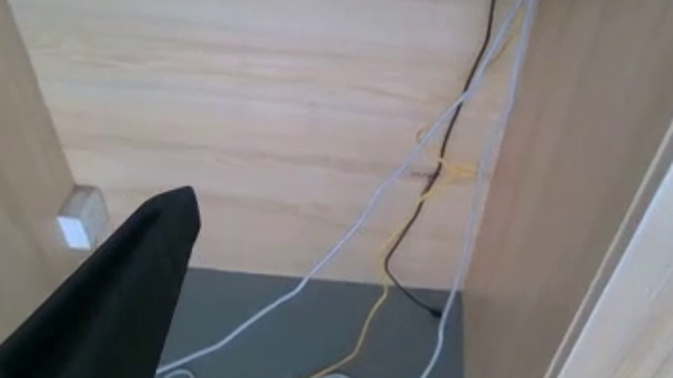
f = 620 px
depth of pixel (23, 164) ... 40.7 inches
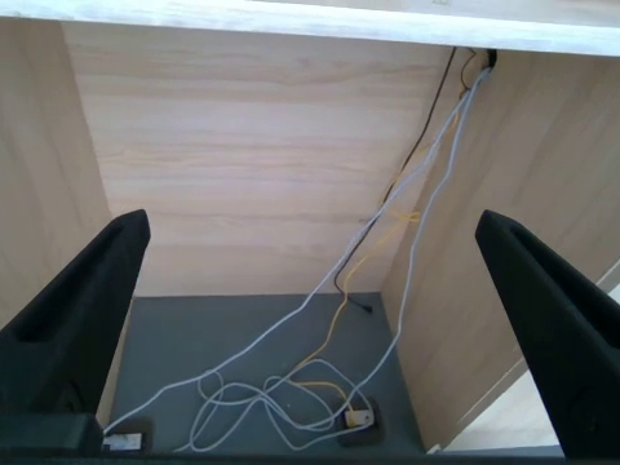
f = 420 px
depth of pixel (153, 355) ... 43.0 inches
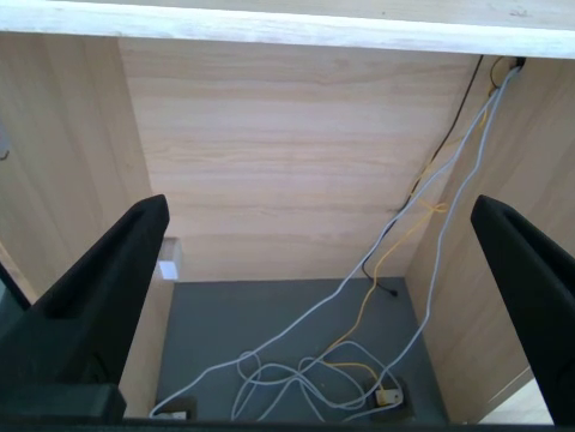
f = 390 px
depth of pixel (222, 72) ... 30.9 inches
